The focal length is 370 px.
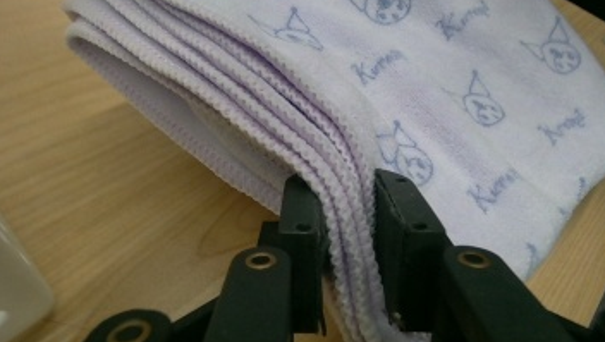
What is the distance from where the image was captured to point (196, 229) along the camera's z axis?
0.153 meters

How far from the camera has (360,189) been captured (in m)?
0.094

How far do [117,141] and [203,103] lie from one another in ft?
0.312

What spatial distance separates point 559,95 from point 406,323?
0.161 meters

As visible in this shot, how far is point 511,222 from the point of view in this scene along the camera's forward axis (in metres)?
0.143

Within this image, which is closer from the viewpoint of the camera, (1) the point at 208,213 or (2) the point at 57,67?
(1) the point at 208,213

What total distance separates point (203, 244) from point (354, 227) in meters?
0.080

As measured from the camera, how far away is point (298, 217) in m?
0.080

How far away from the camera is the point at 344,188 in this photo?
0.301 ft

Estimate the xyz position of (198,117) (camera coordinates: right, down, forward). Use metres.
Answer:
(-0.030, -0.015, 0.107)

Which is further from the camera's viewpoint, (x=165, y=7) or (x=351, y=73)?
(x=351, y=73)

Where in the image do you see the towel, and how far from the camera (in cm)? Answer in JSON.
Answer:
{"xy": [425, 86], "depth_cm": 16.4}

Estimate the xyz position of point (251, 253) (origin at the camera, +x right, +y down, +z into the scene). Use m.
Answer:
(-0.010, 0.016, 0.071)

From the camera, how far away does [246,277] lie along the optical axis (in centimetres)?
6.5

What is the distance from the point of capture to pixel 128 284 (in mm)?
135

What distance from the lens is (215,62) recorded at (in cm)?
9.4

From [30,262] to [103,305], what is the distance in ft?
0.099

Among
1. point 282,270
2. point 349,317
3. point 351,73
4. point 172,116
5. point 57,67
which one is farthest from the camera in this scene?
point 57,67
